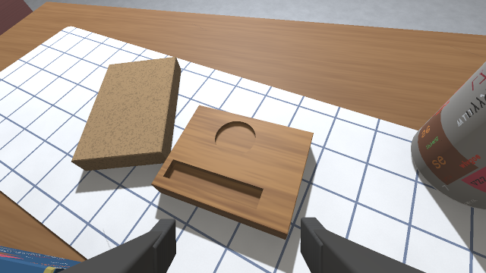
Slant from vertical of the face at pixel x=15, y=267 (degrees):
90°
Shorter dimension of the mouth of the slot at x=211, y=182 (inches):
0.6 inches
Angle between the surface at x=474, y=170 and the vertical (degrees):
0°
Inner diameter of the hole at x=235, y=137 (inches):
1.3 inches
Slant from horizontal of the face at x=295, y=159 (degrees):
0°
